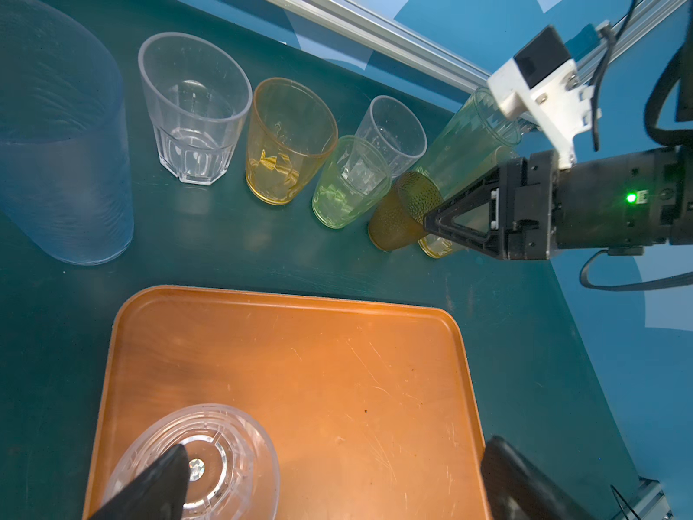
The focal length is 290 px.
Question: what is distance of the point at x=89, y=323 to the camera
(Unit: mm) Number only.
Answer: 210

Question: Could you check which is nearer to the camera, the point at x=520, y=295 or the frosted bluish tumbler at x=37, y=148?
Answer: frosted bluish tumbler at x=37, y=148

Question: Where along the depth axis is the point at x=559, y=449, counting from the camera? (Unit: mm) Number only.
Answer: 420

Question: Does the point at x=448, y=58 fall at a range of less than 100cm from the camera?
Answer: yes

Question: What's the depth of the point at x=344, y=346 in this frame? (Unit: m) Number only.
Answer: 0.305

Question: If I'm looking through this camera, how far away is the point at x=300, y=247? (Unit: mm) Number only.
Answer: 331

